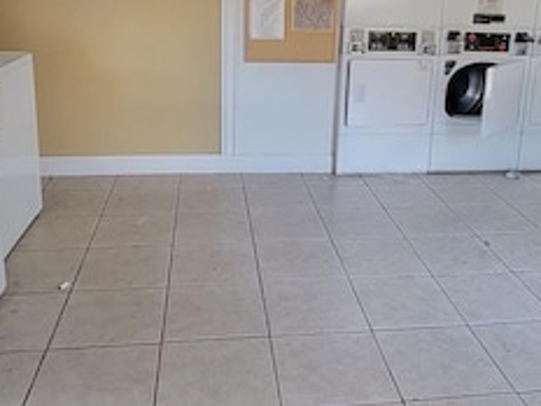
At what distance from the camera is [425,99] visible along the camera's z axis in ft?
13.2

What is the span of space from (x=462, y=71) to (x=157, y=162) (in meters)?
2.23

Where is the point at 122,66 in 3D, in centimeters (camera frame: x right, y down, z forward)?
(-95, -91, 389)

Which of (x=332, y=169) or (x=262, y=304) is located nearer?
(x=262, y=304)

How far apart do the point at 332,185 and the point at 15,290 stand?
6.66 ft

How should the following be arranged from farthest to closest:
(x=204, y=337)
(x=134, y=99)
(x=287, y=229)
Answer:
(x=134, y=99) → (x=287, y=229) → (x=204, y=337)

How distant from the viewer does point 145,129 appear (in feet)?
13.4

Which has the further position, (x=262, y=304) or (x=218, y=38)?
(x=218, y=38)

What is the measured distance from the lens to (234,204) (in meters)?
3.71

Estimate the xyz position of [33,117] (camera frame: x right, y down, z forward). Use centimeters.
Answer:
(-126, -48, 330)

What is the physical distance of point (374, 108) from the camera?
4.02 meters

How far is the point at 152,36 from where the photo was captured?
12.5 feet

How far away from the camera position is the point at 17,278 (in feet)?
9.49

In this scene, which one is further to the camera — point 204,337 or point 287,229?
point 287,229

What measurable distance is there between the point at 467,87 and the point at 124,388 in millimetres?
3086

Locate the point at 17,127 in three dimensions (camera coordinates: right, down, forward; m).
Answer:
(-1.25, -0.40, 3.06)

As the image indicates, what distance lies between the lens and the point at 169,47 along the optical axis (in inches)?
152

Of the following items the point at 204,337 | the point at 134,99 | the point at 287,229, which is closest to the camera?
the point at 204,337

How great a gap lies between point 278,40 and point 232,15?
1.13ft

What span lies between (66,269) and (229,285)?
0.79m

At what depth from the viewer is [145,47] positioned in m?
3.85

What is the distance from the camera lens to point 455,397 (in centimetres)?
214

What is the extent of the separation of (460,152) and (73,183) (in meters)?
2.67
